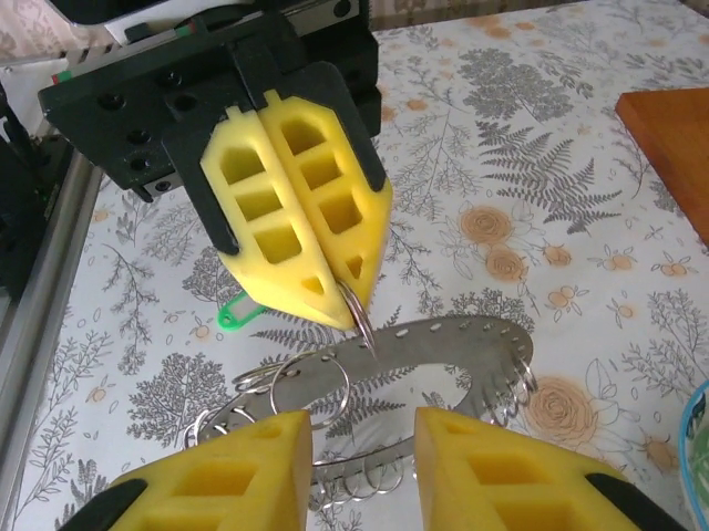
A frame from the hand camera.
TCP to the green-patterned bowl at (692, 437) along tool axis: 7 centimetres
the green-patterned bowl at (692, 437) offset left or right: 15 centimetres right
